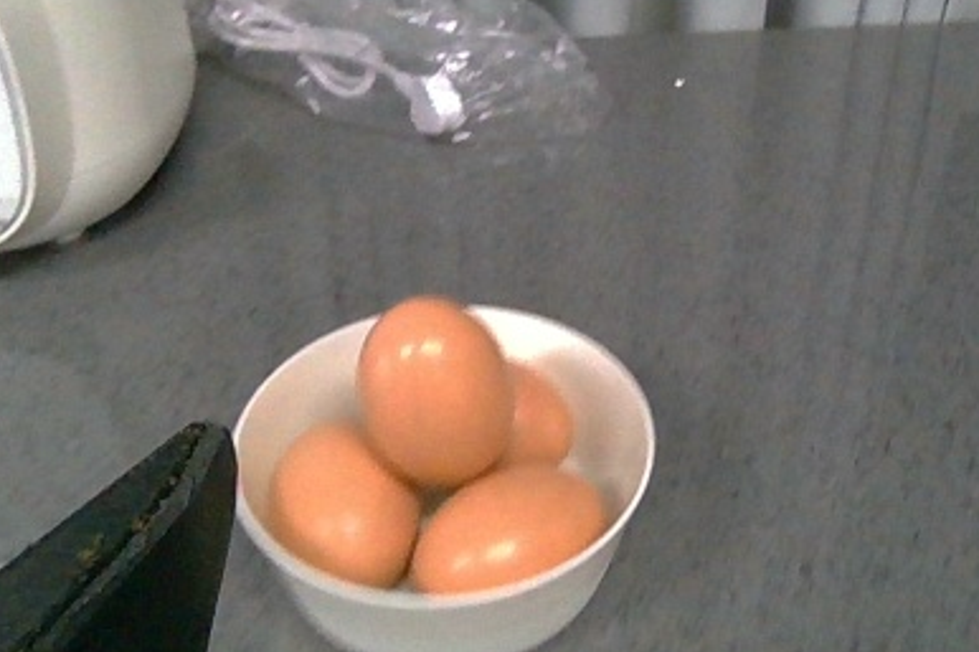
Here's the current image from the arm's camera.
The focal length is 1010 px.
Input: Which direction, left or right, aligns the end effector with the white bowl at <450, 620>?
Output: Left
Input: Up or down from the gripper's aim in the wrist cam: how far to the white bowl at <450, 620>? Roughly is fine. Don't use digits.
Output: Thirteen centimetres down
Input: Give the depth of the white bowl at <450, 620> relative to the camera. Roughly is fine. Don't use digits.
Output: Twenty-four centimetres
